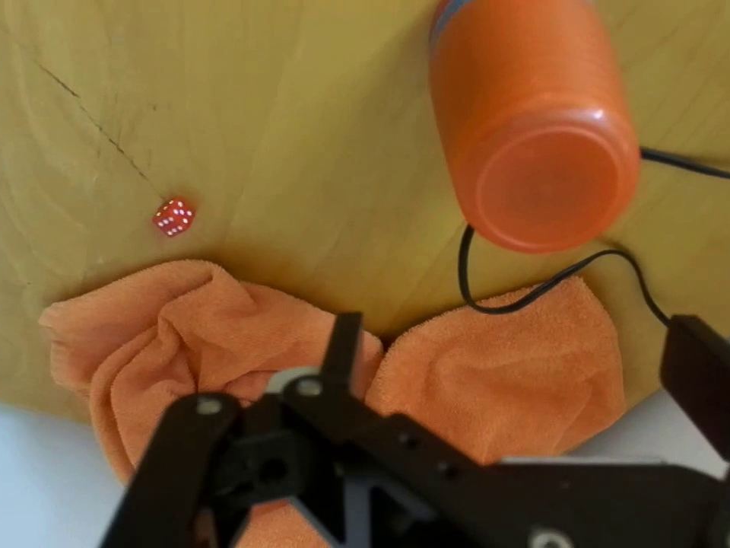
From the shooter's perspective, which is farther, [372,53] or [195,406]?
[372,53]

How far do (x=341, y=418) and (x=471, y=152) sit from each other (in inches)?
3.83

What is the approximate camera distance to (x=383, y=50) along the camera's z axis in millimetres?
266

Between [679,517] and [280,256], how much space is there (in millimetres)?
304

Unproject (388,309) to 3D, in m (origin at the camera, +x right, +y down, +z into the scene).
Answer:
(0.017, 0.025, 0.389)

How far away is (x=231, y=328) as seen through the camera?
35.5 cm

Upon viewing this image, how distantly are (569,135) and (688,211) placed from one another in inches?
7.84

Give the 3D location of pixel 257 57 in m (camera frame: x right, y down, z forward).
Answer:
(-0.052, -0.105, 0.275)

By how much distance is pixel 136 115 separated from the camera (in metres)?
0.30

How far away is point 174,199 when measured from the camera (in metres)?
0.34

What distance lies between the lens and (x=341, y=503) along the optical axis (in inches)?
4.01

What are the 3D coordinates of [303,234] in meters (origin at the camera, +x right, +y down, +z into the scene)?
(-0.037, -0.025, 0.349)

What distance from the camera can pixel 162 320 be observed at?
37.8 centimetres

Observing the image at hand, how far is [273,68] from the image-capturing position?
0.28 metres

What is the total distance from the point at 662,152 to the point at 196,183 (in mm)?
259

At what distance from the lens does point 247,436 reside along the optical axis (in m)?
0.11

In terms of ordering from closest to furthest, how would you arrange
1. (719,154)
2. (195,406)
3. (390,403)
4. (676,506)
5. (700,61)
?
(676,506) < (195,406) < (700,61) < (719,154) < (390,403)

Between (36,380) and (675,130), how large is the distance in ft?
1.66

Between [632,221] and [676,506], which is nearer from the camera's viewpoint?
[676,506]

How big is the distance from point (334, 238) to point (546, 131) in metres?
0.21

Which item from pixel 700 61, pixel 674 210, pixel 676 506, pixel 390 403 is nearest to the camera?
pixel 676 506

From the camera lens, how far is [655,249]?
1.081ft

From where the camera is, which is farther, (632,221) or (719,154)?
(632,221)
